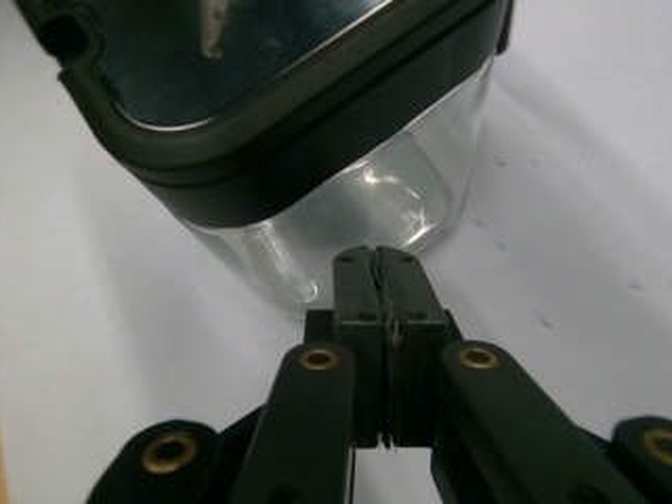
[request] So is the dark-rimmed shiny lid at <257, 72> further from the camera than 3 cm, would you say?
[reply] yes
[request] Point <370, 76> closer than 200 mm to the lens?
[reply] yes
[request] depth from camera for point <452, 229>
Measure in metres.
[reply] approximately 0.141 m
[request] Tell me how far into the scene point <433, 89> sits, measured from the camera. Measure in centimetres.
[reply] approximately 7.8 cm
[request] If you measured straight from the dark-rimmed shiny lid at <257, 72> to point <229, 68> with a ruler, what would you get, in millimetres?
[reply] approximately 4 mm
